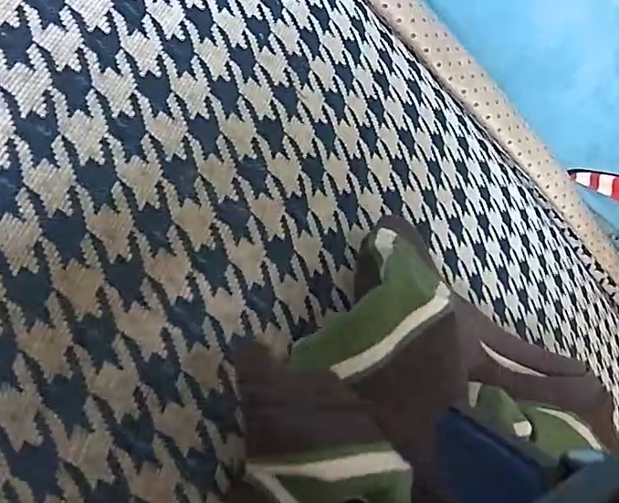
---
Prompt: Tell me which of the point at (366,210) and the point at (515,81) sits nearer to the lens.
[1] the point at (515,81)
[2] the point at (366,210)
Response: [2] the point at (366,210)

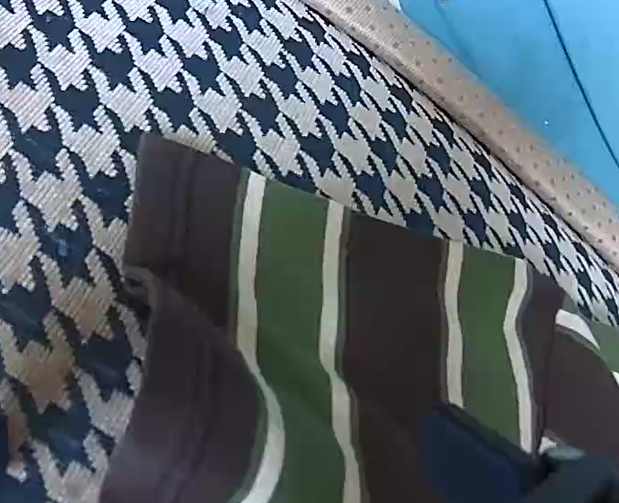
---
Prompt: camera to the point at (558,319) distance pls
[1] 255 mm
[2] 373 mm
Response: [1] 255 mm

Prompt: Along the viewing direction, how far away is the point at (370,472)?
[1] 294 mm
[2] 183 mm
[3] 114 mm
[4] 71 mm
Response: [2] 183 mm

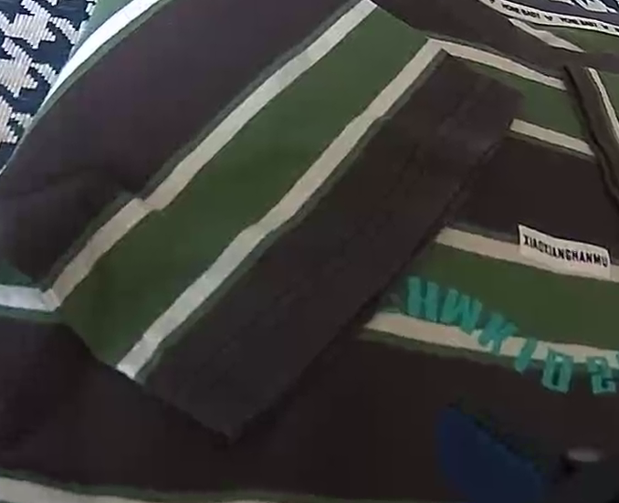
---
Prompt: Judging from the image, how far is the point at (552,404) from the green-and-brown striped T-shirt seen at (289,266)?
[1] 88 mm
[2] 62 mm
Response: [1] 88 mm

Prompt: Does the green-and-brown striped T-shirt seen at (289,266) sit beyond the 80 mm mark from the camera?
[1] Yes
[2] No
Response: [1] Yes

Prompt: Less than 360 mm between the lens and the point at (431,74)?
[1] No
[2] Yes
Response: [2] Yes

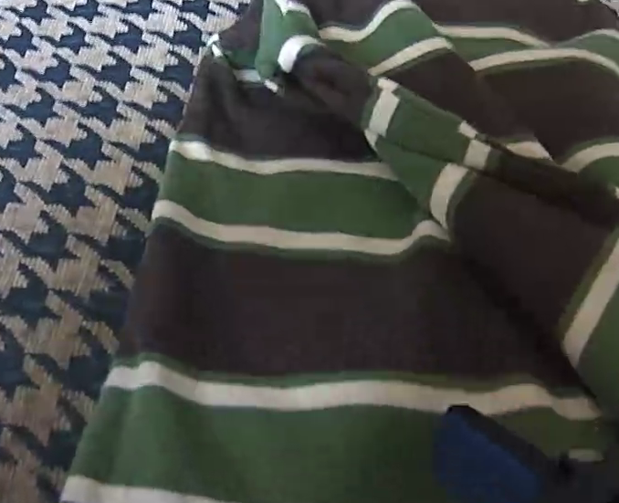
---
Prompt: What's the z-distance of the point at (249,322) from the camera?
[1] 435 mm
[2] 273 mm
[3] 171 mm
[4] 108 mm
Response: [3] 171 mm

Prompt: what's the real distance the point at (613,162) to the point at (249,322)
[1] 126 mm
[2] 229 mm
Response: [1] 126 mm

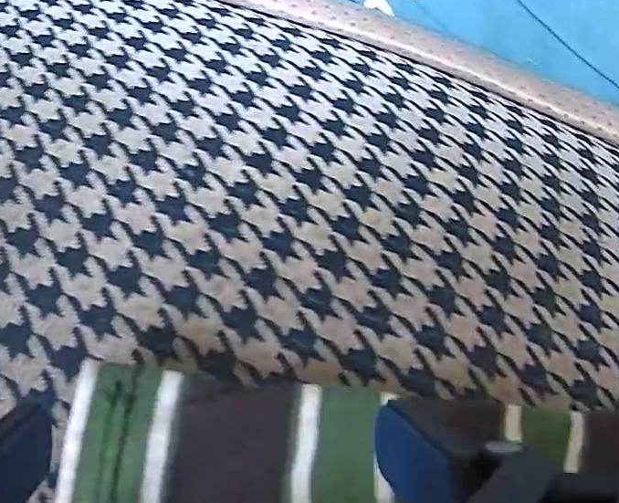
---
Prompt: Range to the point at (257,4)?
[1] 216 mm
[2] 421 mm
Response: [2] 421 mm

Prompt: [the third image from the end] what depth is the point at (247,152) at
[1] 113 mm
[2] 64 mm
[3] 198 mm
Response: [3] 198 mm

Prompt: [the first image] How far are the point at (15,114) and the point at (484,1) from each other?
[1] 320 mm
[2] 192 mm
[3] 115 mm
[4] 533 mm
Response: [1] 320 mm

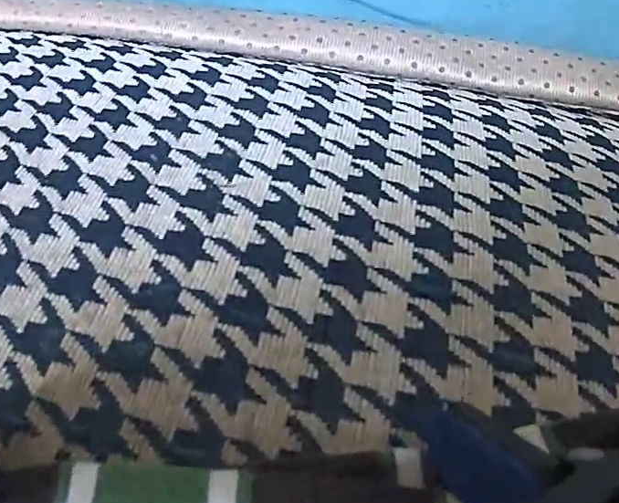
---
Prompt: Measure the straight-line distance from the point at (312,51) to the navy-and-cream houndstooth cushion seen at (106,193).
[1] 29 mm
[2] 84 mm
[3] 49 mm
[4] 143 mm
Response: [4] 143 mm

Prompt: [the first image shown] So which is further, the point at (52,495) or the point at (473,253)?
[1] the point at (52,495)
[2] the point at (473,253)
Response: [2] the point at (473,253)

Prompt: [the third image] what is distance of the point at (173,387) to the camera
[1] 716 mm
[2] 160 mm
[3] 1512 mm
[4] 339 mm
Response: [2] 160 mm

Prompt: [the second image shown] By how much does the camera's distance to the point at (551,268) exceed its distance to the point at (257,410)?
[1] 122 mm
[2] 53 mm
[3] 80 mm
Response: [1] 122 mm

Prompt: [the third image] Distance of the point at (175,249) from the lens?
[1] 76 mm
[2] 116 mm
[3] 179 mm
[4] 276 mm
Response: [3] 179 mm

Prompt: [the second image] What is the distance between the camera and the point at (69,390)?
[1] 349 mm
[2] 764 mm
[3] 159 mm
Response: [3] 159 mm

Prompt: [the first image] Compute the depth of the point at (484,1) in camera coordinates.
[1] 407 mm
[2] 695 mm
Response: [1] 407 mm

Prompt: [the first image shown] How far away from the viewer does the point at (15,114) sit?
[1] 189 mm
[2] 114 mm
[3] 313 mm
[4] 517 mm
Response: [1] 189 mm

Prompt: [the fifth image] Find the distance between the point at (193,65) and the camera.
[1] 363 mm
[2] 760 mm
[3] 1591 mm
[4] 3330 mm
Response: [1] 363 mm

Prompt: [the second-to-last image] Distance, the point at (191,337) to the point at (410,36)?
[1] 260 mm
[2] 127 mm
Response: [1] 260 mm

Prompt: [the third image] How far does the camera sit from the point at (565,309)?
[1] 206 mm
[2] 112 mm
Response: [1] 206 mm

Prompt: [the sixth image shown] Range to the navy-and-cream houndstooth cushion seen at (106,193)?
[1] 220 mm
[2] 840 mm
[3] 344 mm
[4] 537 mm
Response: [1] 220 mm

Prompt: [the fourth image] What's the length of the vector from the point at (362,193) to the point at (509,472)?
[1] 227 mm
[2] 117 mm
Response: [2] 117 mm

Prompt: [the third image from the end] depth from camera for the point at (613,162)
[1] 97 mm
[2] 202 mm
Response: [2] 202 mm

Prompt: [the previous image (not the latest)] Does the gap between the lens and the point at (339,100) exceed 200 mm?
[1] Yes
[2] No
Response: [1] Yes

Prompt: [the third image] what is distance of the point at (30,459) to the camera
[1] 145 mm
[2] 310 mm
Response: [1] 145 mm

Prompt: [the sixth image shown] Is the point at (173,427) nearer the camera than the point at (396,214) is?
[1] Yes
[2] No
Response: [1] Yes

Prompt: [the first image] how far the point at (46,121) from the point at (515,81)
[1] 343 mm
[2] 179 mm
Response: [1] 343 mm

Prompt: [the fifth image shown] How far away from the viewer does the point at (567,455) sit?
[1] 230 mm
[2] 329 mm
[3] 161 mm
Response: [1] 230 mm

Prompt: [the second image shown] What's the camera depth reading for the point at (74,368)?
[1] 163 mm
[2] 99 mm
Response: [1] 163 mm

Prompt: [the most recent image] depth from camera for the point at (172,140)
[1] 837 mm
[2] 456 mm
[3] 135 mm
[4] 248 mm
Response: [4] 248 mm

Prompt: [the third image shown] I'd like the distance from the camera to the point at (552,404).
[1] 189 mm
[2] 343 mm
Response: [1] 189 mm

